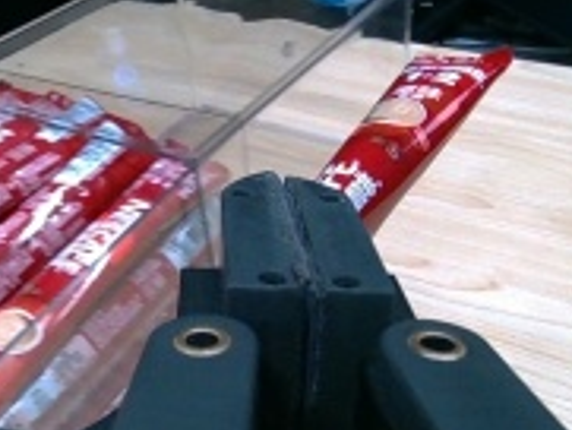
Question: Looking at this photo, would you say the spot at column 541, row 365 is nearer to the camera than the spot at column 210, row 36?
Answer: Yes

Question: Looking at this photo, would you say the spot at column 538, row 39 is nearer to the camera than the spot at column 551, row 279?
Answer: No

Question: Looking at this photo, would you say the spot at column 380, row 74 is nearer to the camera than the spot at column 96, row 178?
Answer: No

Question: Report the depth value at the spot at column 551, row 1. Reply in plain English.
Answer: The z-distance from the camera to the spot at column 551, row 1 is 67.7 inches.

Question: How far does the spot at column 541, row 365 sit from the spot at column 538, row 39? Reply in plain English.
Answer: The distance from the spot at column 538, row 39 to the spot at column 541, row 365 is 68.0 inches.

